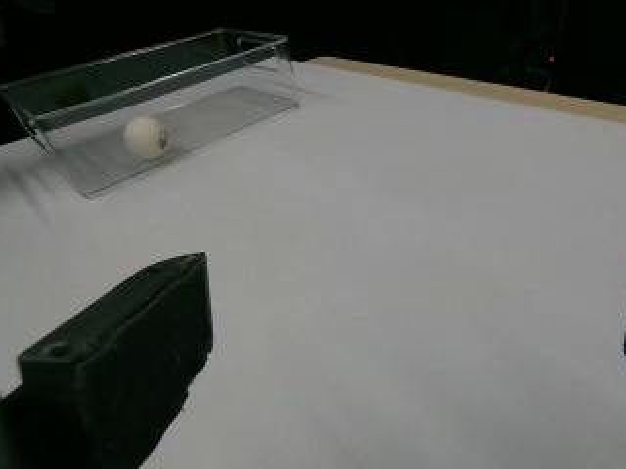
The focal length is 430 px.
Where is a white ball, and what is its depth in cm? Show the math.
Pixel: (145, 131)
Edge pixels: (145, 118), (145, 157)
Size in pixels = 157 - 118 = 39 px
Actual size ≈ 3.8 cm
Depth = focal length × actual size / size in pixels = 430 × 3.8 / 39 = 41.9 cm
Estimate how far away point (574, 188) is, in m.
0.32
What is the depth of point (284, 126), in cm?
47.3
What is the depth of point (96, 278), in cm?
29.1
